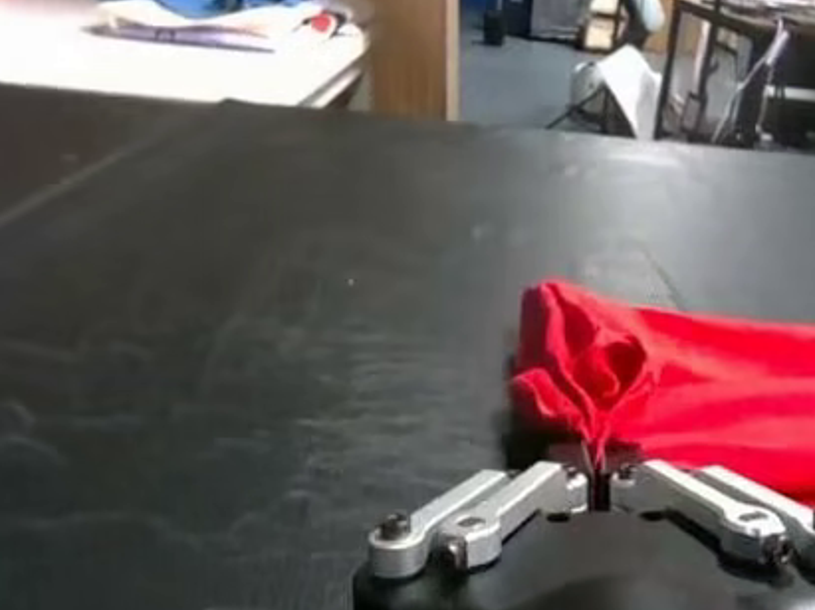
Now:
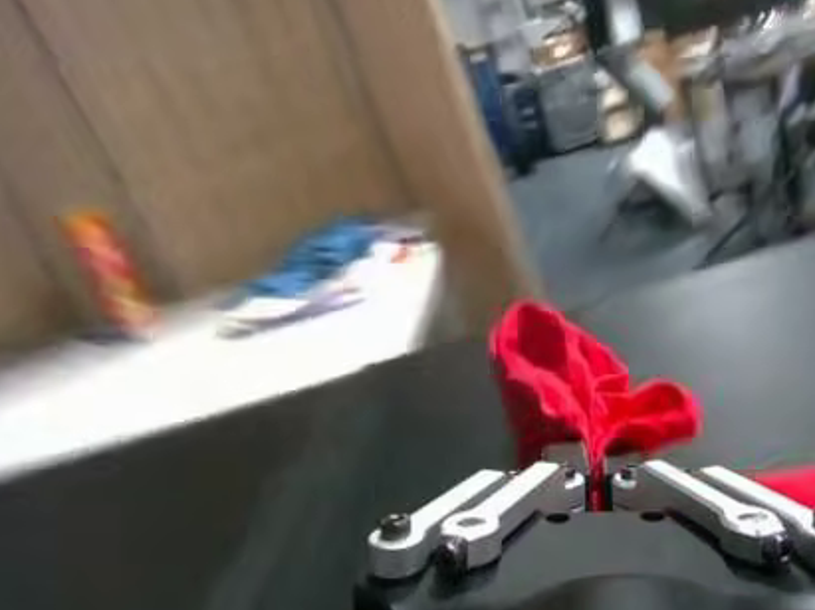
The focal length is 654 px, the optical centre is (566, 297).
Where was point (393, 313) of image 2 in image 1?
[290, 73]
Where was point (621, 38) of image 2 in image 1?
out of view
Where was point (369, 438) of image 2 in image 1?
[204, 158]
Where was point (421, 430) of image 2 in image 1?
[266, 169]
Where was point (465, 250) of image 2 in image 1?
[395, 58]
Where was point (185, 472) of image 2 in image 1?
out of view
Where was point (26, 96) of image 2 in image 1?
out of view
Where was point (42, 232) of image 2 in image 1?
out of view
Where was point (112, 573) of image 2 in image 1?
out of view
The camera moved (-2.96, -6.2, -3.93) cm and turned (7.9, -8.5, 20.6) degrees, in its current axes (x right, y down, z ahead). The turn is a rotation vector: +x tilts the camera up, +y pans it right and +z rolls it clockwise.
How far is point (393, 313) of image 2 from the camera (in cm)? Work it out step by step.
In image 1: (290, 73)
Lens distortion: small
With the camera's turn undone = (290, 73) rotated by (-7.9, 8.5, -20.6) degrees = (362, 262)
Parallax in y = 262 - 313 = -51 px
Pixels from centre = 262 - 297 = -35 px
Depth = (focal length * move down - pixels from centre * move ahead) / parallax = (654 * (-6.2) - (-35) * (-3.93)) / (-51) = (-4054.8 - 137.55) / (-51) = -4192.35 / (-51) = 82.2 cm
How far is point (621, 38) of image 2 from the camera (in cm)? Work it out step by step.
In image 1: out of view, so can't triangulate
Estimated depth: about 283.8 cm
